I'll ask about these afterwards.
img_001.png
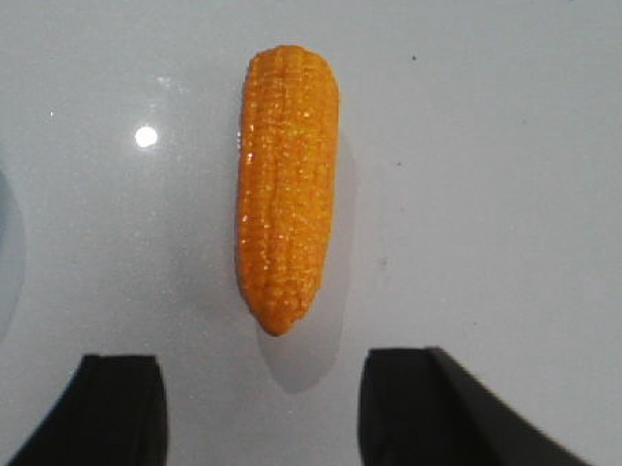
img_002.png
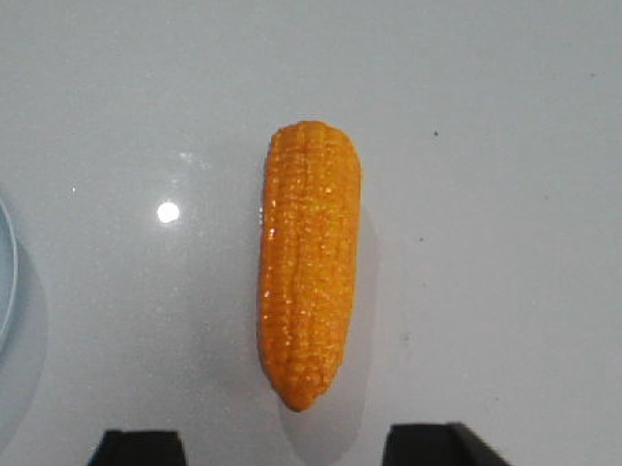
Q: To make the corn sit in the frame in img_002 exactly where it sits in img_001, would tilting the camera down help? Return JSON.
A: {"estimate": "yes"}
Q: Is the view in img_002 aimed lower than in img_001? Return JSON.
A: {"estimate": "no"}
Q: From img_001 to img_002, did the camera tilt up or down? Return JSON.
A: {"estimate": "up"}
